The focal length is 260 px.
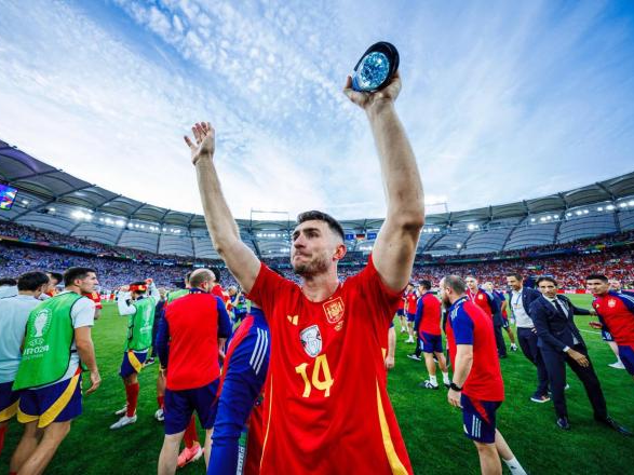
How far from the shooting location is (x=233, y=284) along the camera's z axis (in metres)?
38.5

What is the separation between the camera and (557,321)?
181 inches

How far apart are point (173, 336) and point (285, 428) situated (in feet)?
8.23

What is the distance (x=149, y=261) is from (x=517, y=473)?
153 feet

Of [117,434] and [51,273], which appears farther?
[51,273]

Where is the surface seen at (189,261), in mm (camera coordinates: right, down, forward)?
(-21396, 4095, 42050)

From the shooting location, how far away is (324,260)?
166cm

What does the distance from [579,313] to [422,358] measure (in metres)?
3.98

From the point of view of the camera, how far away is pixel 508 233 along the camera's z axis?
141ft

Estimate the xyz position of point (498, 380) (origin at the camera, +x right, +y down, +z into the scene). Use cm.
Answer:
(207, 165, 306)

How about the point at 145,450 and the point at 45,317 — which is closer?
the point at 45,317

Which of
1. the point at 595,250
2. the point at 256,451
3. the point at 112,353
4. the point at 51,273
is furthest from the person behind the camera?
the point at 595,250

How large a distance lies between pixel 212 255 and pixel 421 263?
3592cm

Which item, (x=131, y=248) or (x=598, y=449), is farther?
(x=131, y=248)

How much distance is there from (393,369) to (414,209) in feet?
22.7

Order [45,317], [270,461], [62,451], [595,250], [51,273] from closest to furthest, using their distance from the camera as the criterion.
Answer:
[270,461] → [45,317] → [62,451] → [51,273] → [595,250]

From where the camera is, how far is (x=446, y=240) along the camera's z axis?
4670cm

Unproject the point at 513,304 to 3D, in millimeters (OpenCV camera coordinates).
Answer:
(5417, 1880, 7426)

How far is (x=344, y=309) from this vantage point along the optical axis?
1474 mm

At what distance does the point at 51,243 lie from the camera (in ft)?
103

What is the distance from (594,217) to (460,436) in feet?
161

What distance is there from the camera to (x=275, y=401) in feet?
4.58

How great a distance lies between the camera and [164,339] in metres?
3.37
